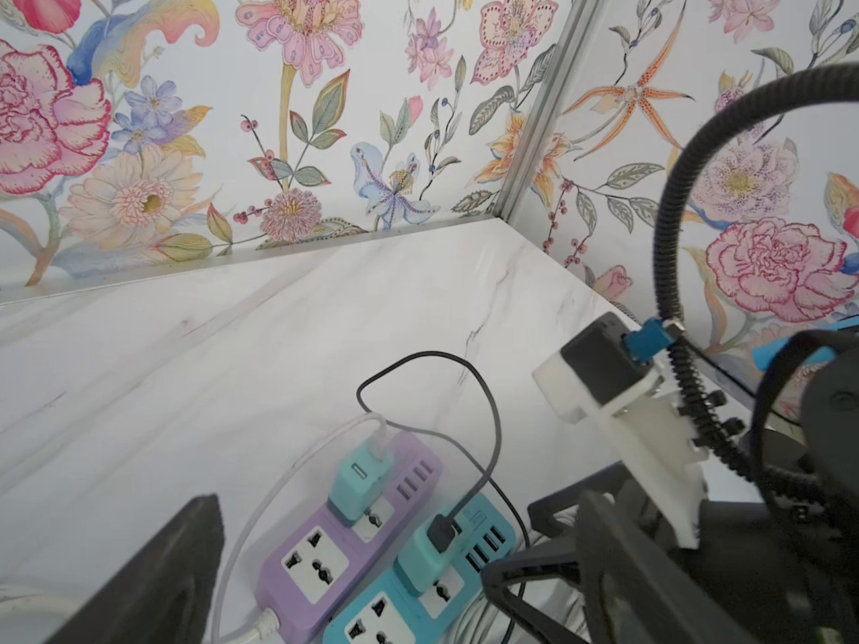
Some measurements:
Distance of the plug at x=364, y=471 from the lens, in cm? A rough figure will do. 30
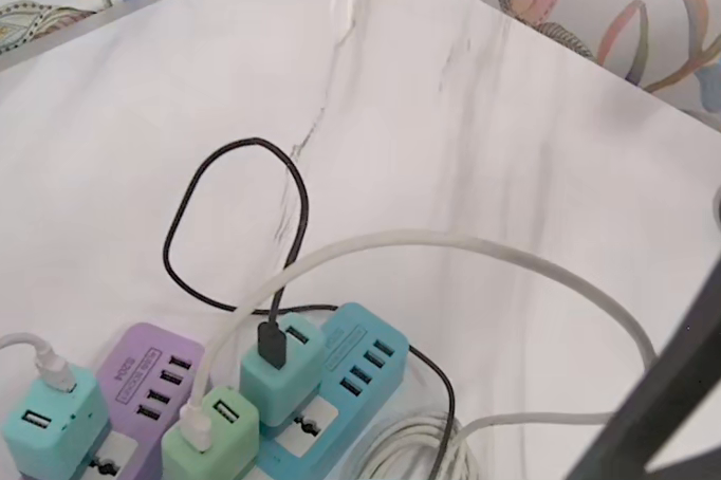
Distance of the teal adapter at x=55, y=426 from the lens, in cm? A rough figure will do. 30
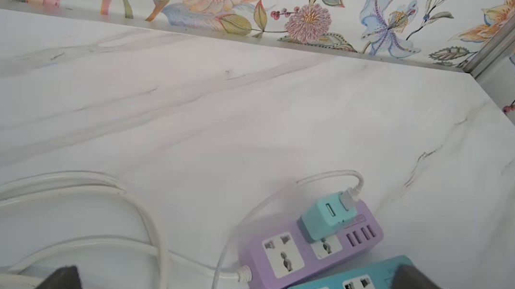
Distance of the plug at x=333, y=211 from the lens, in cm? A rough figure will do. 30
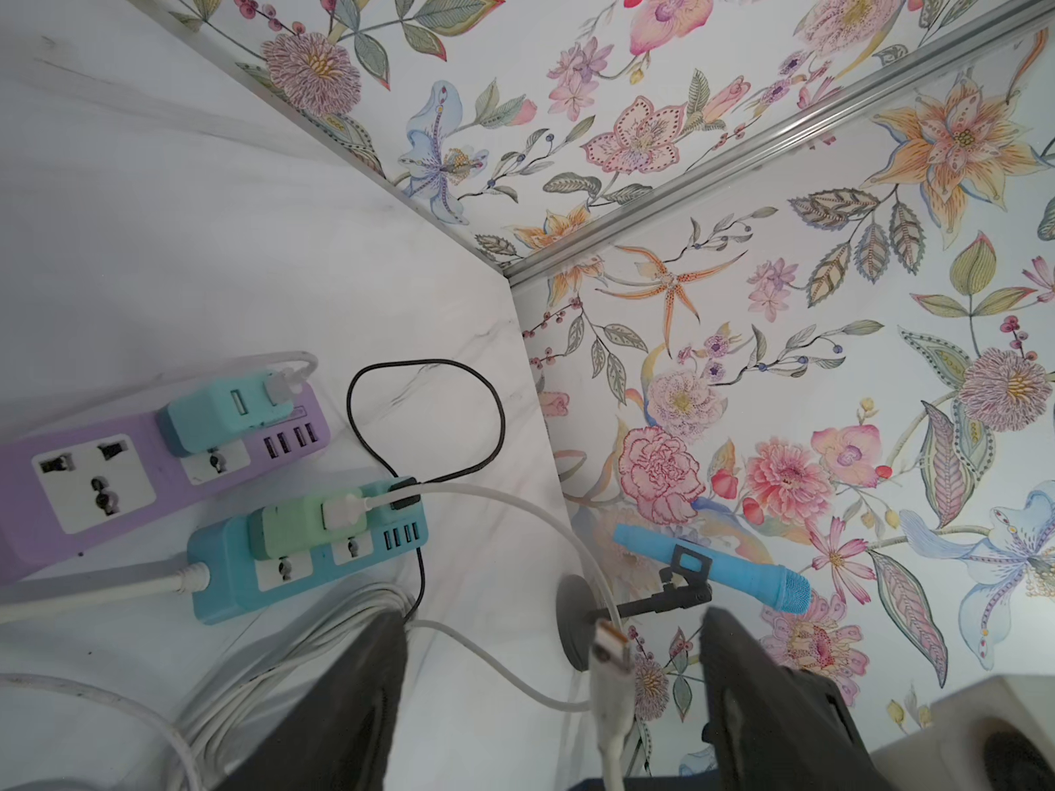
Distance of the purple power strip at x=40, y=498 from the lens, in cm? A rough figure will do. 18
